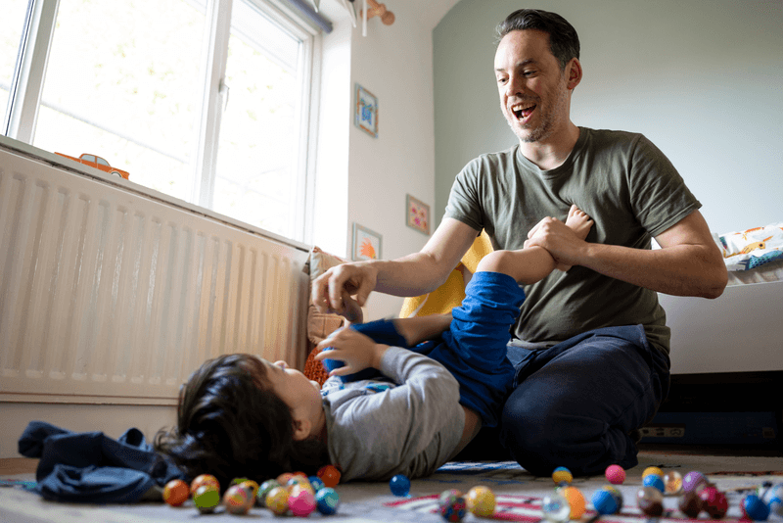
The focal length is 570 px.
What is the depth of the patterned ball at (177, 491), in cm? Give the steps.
Edges: (176, 479), (176, 506)
Actual size ≈ 3.4 cm
Size in pixels = 506 − 479 = 27 px
Distance from the camera = focal length × actual size ÷ size in pixels = 570 × 3.4 ÷ 27 = 71.8 cm
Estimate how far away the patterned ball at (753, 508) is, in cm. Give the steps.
Edges: (740, 507), (769, 507)
Actual size ≈ 3.0 cm
Size in pixels = 769 − 740 = 29 px
Distance from the camera = focal length × actual size ÷ size in pixels = 570 × 3.0 ÷ 29 = 59.0 cm
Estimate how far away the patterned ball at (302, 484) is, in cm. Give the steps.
Edges: (285, 486), (314, 489)
Actual size ≈ 3.5 cm
Size in pixels = √((314 − 285)² + (489 − 486)²) = 29 px
Distance from the camera = focal length × actual size ÷ size in pixels = 570 × 3.5 ÷ 29 = 68.8 cm
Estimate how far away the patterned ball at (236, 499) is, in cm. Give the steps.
Edges: (222, 499), (253, 499)
Actual size ≈ 3.6 cm
Size in pixels = 253 − 222 = 31 px
Distance from the camera = focal length × actual size ÷ size in pixels = 570 × 3.6 ÷ 31 = 66.2 cm
